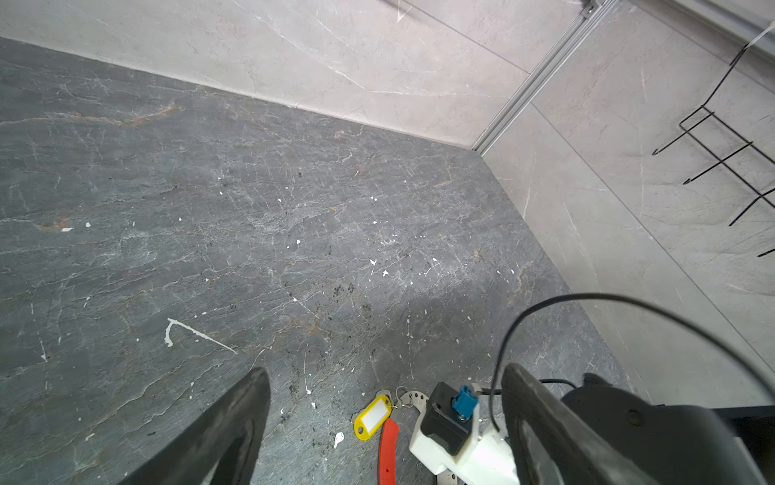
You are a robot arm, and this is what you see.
- What translation, sideways and vertical only, points the jaws at the yellow tag? I need it in meters.
= left: 0.013, down: 0.209
- Tell me whether the jaws would still fall short of the yellow tag once pushed 0.06m along their axis.
= yes
